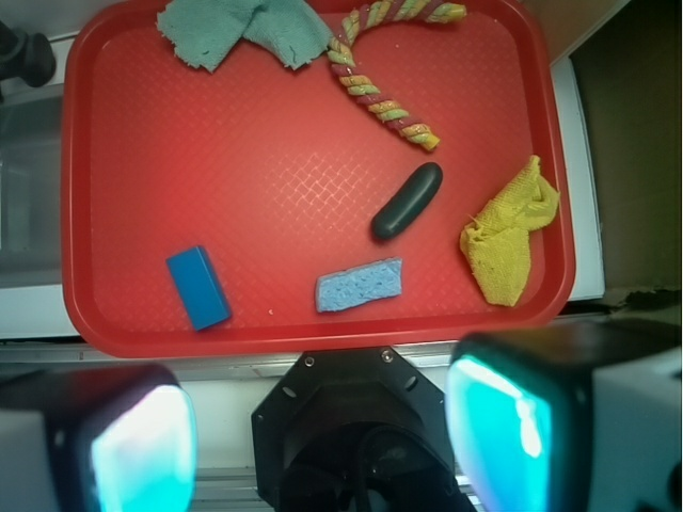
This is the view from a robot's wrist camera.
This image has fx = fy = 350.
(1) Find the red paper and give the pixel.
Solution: Not in the image
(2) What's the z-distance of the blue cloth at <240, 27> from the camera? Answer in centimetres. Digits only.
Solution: 27.3
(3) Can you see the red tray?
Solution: Yes
